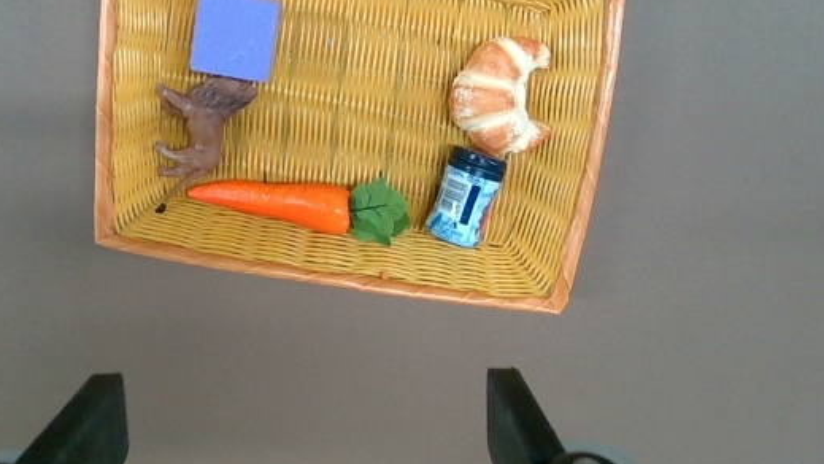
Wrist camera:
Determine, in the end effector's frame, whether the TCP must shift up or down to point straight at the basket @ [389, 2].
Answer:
up
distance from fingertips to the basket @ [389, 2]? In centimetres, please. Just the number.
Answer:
40.4
